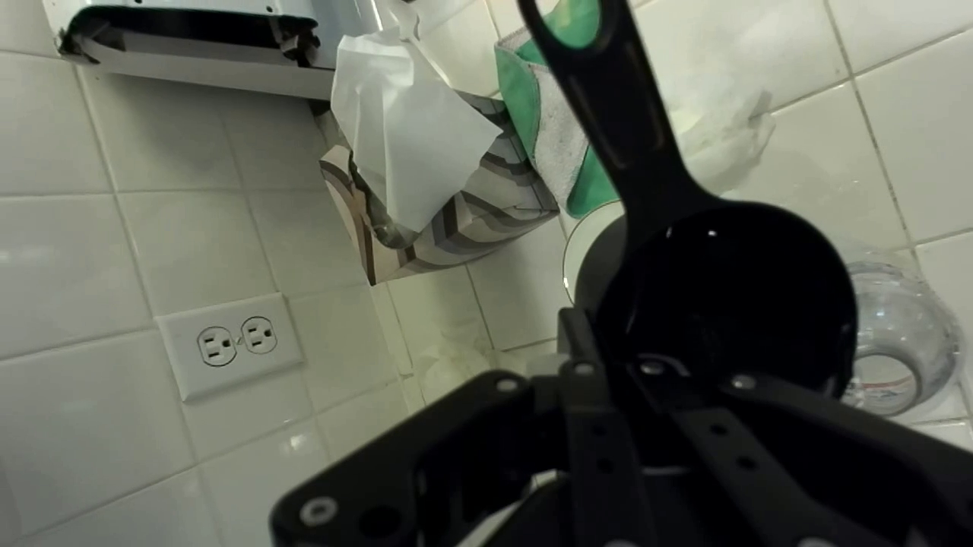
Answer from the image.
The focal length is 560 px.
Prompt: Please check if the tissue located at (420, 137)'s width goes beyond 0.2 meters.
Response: No.

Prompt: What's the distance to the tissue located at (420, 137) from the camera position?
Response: Approximately 333 millimeters.

